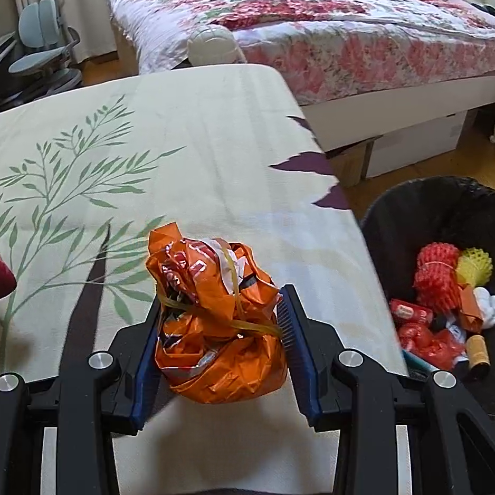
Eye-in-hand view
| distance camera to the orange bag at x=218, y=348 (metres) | 0.084 |
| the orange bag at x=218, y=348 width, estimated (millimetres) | 35 |
